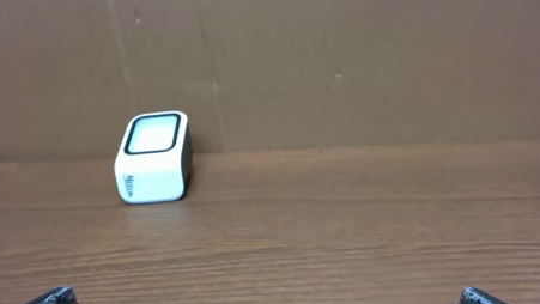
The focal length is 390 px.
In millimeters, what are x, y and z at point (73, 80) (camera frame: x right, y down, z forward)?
(-329, -119, 647)

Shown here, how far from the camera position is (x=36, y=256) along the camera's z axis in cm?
43.4

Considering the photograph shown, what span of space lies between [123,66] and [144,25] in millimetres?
76

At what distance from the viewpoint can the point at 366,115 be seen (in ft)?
2.001

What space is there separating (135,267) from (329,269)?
20.0cm

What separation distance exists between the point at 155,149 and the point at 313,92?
253 millimetres

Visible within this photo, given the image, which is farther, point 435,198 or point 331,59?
point 331,59

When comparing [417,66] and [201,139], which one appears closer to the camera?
[417,66]

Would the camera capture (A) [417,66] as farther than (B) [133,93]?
No

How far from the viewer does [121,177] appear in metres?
0.511

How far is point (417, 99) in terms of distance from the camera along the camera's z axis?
59.1 centimetres

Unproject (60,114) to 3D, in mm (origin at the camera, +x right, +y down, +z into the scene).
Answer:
(-367, -66, 674)

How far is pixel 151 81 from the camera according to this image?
0.631 metres

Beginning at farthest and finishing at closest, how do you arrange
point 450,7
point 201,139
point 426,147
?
point 201,139, point 426,147, point 450,7

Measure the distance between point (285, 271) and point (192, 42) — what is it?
0.385m

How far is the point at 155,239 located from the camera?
442 mm

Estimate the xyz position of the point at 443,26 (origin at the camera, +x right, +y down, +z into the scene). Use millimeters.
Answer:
(242, -174, 548)

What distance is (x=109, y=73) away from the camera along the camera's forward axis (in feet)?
2.081

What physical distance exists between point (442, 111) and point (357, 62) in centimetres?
15.0

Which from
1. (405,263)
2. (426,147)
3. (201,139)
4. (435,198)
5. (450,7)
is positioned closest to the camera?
(405,263)

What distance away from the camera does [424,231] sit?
410 millimetres

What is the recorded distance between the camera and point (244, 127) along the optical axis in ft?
2.109

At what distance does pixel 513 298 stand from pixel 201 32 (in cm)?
50.9
